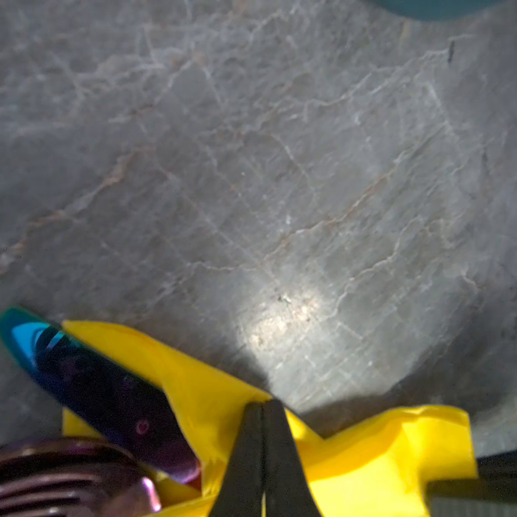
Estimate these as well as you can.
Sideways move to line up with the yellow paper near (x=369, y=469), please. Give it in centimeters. Right 3.9 centimeters
